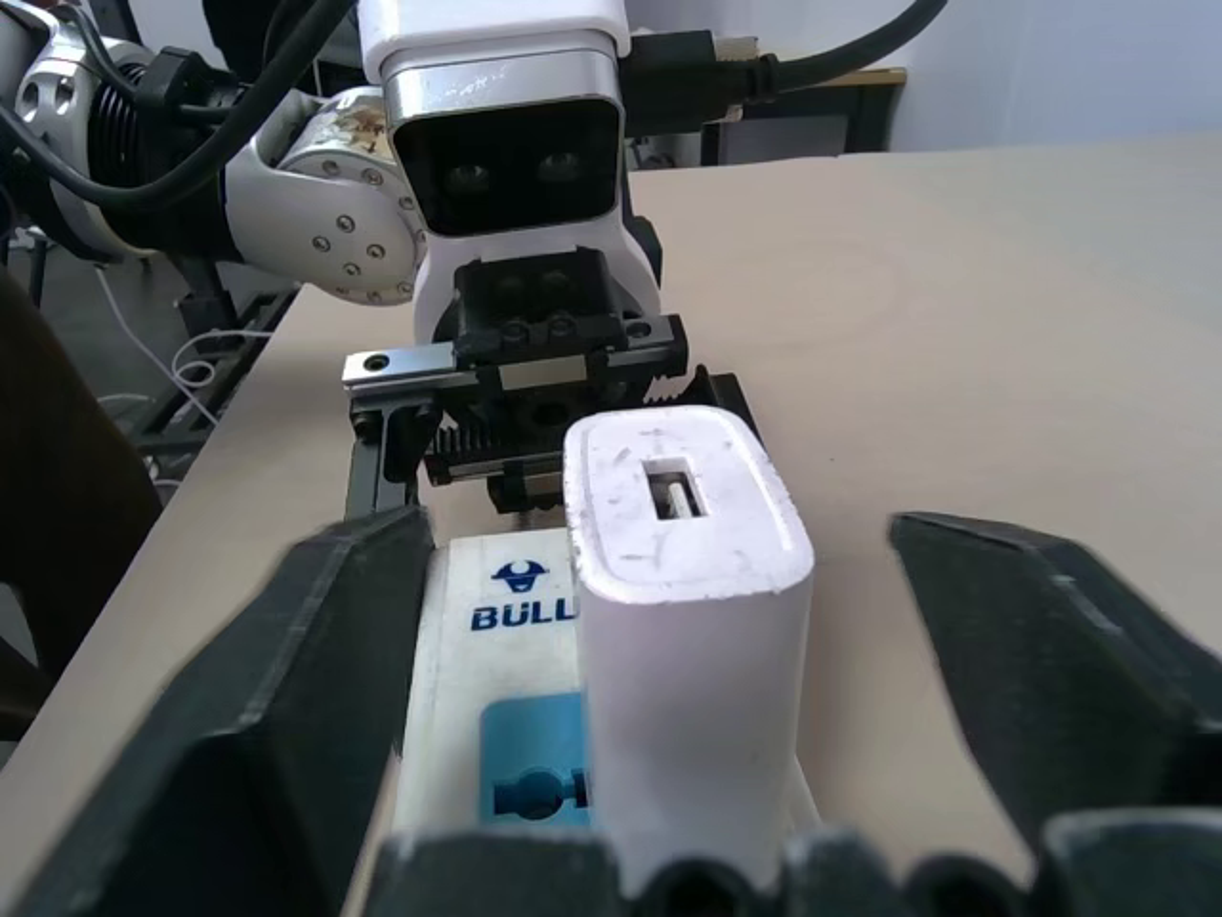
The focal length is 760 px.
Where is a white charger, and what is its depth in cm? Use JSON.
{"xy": [684, 610], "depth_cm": 7.5}
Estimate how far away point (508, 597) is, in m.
0.147
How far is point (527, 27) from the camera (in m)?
0.132
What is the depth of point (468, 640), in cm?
14.0
